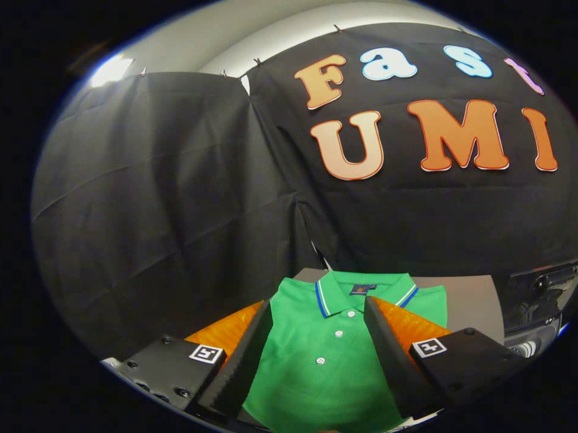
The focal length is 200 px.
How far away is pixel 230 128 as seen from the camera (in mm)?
892

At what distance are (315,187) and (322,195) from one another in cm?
6.5

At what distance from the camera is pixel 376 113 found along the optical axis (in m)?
0.666

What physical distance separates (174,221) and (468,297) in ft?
3.044

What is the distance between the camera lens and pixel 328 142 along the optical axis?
87.6cm

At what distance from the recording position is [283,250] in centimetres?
105.7

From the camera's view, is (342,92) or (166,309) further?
(342,92)

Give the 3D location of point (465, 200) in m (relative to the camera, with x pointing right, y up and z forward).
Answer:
(0.685, 0.084, 0.546)

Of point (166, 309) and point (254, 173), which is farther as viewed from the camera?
point (254, 173)

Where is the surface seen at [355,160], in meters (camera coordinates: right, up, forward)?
(0.294, 0.294, 0.827)

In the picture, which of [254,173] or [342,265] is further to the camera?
[342,265]

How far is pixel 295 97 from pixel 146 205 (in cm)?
93.0

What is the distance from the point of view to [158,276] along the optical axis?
2.036ft

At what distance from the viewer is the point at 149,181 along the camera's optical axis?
0.631 m

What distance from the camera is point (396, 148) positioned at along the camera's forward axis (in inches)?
26.72

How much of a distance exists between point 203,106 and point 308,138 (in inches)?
23.46

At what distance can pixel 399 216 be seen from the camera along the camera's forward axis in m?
0.785
